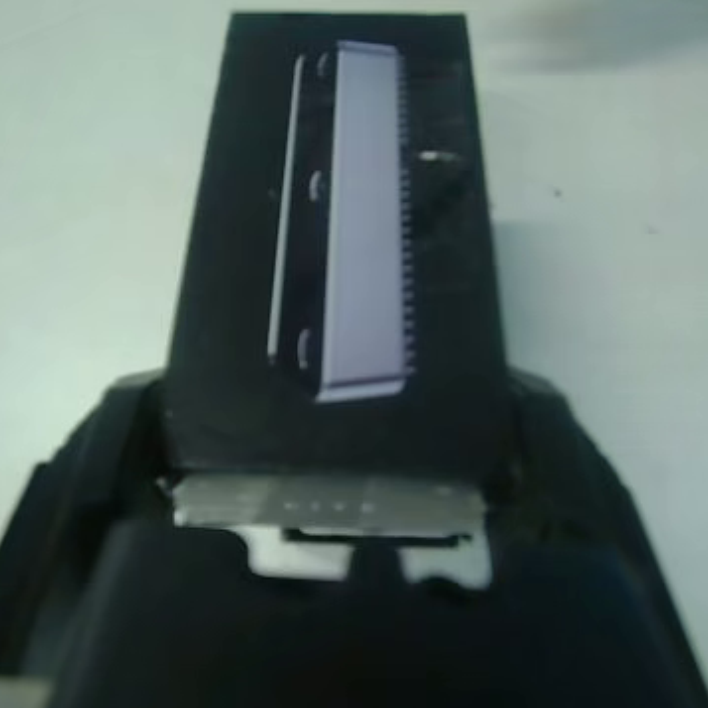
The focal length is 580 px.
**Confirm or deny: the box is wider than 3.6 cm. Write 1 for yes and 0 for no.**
1

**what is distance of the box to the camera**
Roughly 9.5 cm from the viewpoint.

